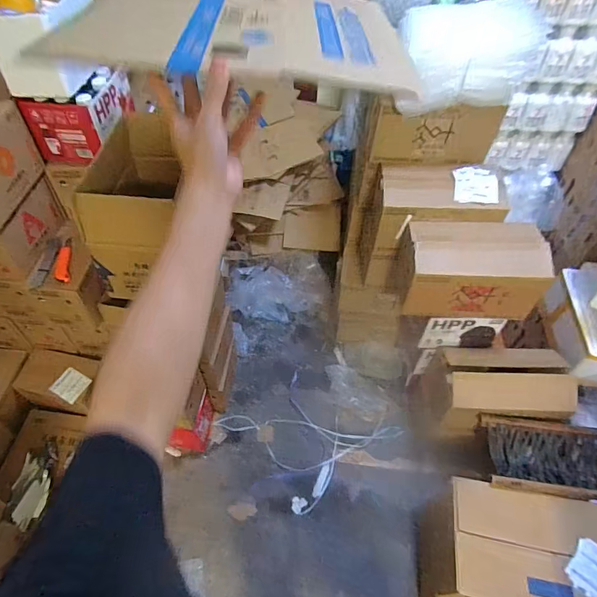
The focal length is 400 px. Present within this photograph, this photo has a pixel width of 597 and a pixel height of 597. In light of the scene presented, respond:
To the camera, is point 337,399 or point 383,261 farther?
point 337,399

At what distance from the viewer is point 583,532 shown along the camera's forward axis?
1.08m

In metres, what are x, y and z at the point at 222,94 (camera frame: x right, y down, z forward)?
(-0.079, -0.198, 0.410)

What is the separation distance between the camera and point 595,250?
55.49 inches

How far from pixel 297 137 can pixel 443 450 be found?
140.5cm

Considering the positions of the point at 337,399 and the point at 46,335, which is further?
the point at 337,399

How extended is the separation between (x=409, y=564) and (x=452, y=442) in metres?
0.43

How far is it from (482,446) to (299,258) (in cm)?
106.4

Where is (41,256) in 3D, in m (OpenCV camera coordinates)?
(-0.772, -0.123, 1.124)

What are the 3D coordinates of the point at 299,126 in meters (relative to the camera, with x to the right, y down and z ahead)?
(-0.020, -0.753, 1.902)

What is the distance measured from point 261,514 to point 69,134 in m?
1.30

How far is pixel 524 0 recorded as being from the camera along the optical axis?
1.33 metres

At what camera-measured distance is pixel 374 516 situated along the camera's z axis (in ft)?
4.52

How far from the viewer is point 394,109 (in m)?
1.24

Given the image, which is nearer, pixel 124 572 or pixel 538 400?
pixel 124 572

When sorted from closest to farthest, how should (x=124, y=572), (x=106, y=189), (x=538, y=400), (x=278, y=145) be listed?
(x=124, y=572) → (x=106, y=189) → (x=538, y=400) → (x=278, y=145)

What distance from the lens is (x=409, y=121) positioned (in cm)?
125.9

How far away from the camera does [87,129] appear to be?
103.8 cm

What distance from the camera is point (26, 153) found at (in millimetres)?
1000

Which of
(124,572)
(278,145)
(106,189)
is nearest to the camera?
(124,572)

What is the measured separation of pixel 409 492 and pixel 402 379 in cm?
44.7

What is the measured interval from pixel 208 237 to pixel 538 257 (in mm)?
1002

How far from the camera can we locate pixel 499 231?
3.814 ft
